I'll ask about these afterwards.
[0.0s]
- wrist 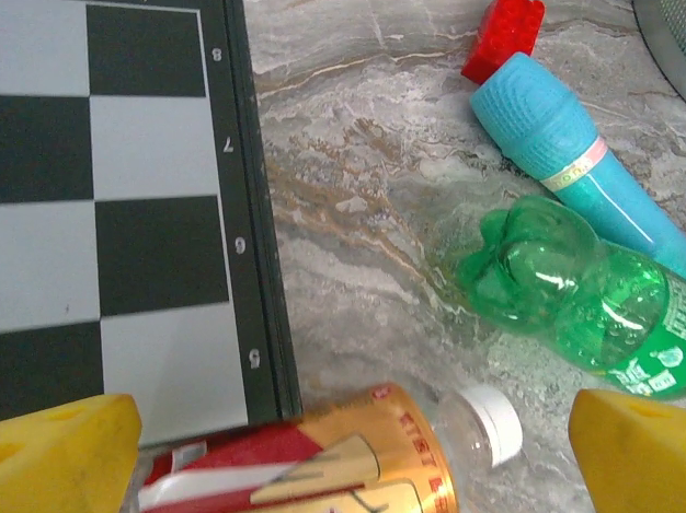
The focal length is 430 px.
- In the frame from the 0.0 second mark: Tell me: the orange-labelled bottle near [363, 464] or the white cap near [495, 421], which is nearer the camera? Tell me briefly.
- The orange-labelled bottle is nearer the lens.
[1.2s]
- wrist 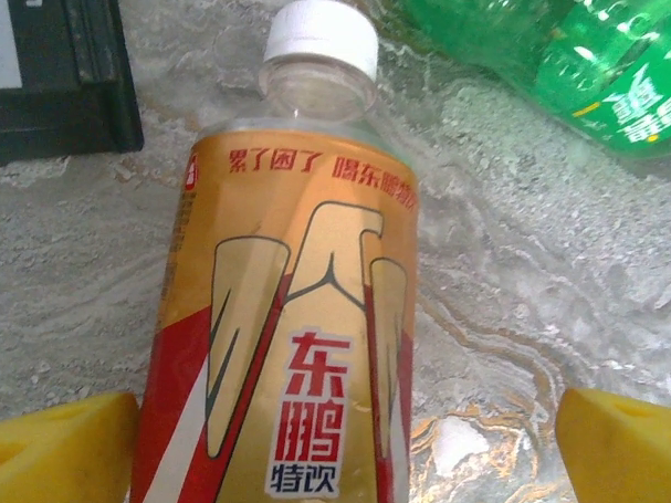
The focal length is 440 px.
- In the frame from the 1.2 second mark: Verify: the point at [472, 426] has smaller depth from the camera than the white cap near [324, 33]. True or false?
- False
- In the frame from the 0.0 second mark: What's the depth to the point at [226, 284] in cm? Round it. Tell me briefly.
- It's 15cm away.
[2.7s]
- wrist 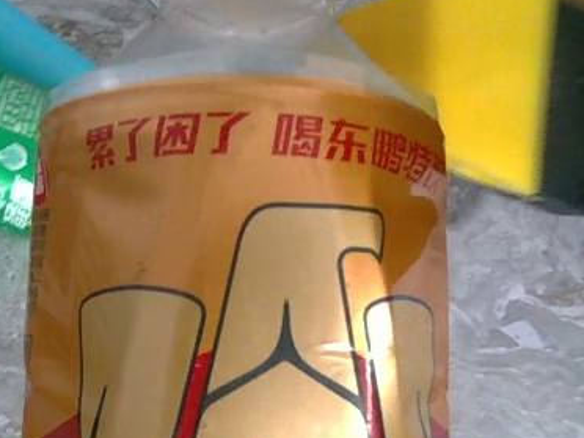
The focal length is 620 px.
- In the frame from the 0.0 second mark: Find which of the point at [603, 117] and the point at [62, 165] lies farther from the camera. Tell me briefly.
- The point at [603, 117] is deeper.
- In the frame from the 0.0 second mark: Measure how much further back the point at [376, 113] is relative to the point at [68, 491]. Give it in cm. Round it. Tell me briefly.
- By about 16cm.
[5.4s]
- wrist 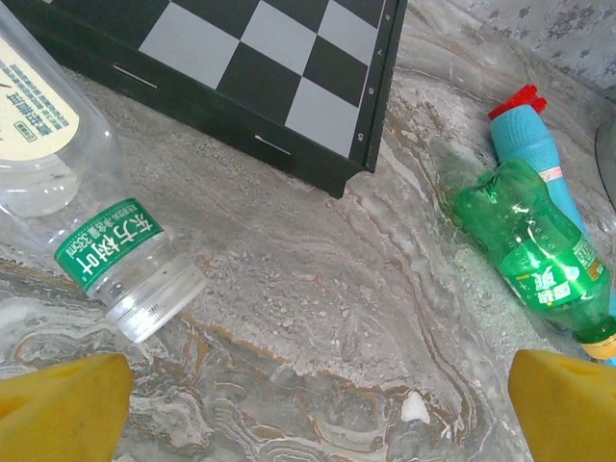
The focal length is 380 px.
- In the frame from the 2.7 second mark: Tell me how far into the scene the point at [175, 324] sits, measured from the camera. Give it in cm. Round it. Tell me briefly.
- That's 6cm.
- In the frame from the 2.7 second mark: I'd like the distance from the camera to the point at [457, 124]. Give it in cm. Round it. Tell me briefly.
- About 15cm from the camera.
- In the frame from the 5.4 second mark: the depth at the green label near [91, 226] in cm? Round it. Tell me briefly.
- I'd say 14cm.
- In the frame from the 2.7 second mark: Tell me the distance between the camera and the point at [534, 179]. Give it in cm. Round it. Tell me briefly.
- The camera is 15cm from the point at [534, 179].
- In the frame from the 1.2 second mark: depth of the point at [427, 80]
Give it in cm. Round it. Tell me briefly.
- Roughly 16cm from the viewpoint.
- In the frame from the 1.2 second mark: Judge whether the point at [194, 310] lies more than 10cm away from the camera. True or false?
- False
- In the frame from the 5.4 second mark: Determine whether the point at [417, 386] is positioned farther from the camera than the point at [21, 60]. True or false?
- True
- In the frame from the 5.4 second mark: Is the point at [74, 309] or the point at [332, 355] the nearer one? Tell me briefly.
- Going with the point at [74, 309].
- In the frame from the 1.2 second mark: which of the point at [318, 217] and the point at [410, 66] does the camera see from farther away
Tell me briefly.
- It would be the point at [410, 66].
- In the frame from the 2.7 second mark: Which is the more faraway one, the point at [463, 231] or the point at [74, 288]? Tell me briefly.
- The point at [463, 231] is more distant.
